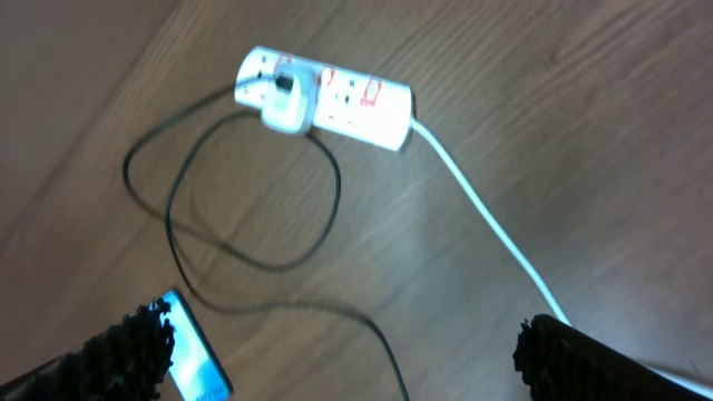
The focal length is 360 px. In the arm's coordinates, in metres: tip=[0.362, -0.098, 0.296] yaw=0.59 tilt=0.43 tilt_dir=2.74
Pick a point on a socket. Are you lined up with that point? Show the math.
Socket: pixel (364, 104)
Spot straight below the gripper: (422, 211)
Gap right in the image ≈ -0.061 m
Gap up in the image ≈ 0.113 m
Image right, in the arm's axes = (cos(yaw), sin(yaw)) = (cos(0.59), sin(0.59)) = (0.831, 0.556)
Image up, in the arm's axes = (-sin(yaw), cos(yaw)) = (-0.556, 0.831)
Move = gap right × image right + gap up × image up = -0.061 × (0.831, 0.556) + 0.113 × (-0.556, 0.831) = (-0.114, 0.060) m
Target = tip + move = (0.362, -0.098) + (-0.114, 0.060) = (0.248, -0.038) m
Distance to move = √((-0.114)² + 0.060²) = 0.129 m
Lined up (within 0.02 m)? 0.129 ≥ 0.02, so no
